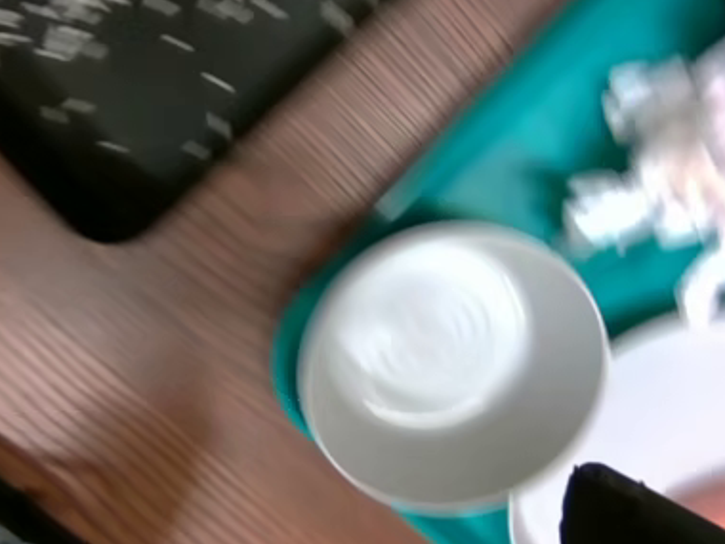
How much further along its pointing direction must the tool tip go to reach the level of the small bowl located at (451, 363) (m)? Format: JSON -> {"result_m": 0.163}
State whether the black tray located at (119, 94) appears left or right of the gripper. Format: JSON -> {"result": "left"}
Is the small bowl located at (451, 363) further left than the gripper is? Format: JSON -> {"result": false}
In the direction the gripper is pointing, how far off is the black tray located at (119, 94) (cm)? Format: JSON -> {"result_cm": 19.1}
